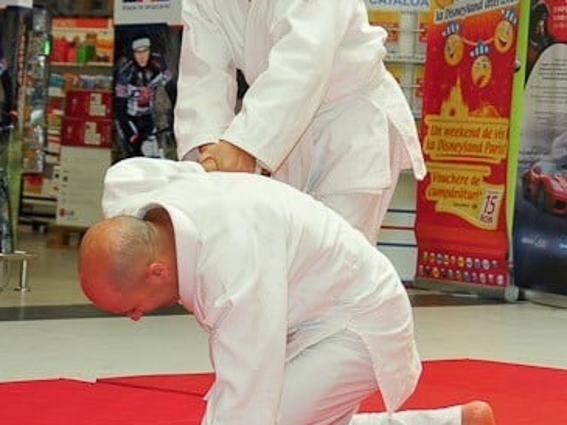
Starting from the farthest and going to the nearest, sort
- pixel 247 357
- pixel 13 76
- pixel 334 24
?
pixel 13 76
pixel 334 24
pixel 247 357

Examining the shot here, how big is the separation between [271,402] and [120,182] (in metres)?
0.55

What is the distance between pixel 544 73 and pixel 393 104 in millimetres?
5486

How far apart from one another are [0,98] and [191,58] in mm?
4759

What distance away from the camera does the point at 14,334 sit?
7325 mm

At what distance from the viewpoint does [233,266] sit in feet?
11.1

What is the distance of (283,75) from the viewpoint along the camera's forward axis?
4.14 meters

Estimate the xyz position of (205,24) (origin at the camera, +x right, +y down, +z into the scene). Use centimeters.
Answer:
(-19, -46, 452)

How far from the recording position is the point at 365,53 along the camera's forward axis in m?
4.44

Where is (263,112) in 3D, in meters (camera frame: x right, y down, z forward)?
(-0.04, -0.22, 4.09)

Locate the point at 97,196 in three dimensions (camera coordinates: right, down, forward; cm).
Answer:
(-127, -11, 1262)

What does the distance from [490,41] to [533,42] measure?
24 cm

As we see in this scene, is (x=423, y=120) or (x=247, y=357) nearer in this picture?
(x=247, y=357)

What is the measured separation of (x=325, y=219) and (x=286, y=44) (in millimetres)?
686

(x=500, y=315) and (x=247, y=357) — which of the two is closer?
(x=247, y=357)

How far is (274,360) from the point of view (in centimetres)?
338

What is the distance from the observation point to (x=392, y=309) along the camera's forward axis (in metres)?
3.71

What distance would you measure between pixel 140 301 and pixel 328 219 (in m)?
0.45

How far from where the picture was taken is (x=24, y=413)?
16.2ft

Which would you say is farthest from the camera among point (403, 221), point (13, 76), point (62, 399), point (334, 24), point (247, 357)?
point (403, 221)

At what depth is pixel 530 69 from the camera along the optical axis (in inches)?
394

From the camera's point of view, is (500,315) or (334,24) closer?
(334,24)

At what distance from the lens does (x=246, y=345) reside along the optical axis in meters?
3.37
